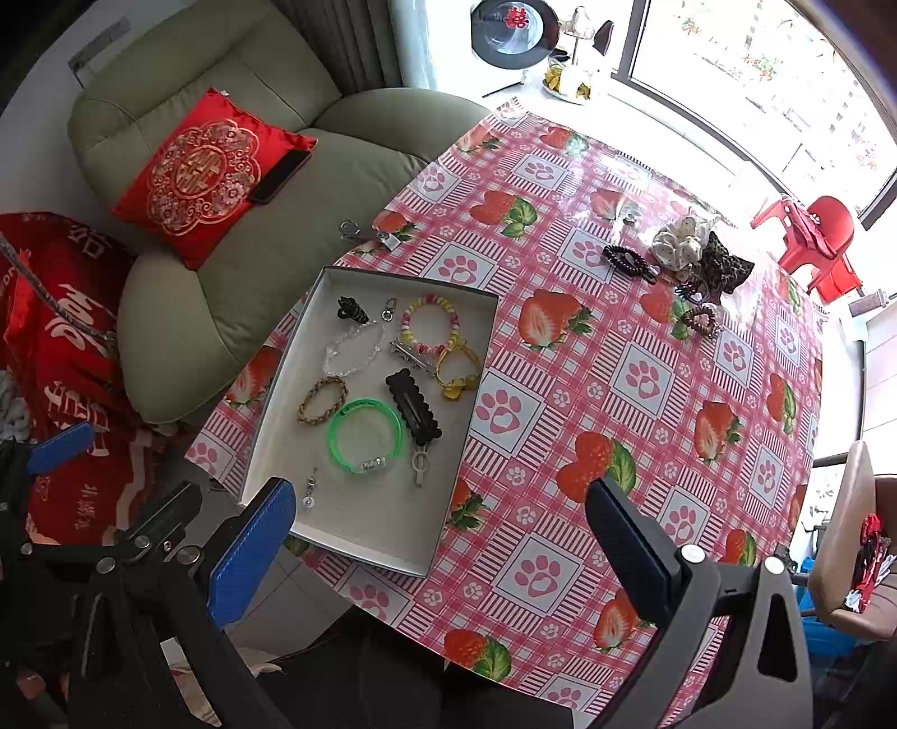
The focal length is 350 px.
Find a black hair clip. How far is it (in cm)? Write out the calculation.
Position in the image: (415, 411)
Edge pixels: (395, 373), (430, 440)
Apparent size = sqrt((430 - 395)^2 + (440 - 373)^2) = 76 px
Actual size: about 7.9 cm
Depth = focal length * actual size / apparent size = 350 * 7.9 / 76 = 36.4 cm
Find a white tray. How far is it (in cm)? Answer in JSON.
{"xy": [375, 517], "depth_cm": 32.4}
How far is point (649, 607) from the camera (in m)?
0.063
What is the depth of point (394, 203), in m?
0.435
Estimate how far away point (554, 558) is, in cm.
30.4
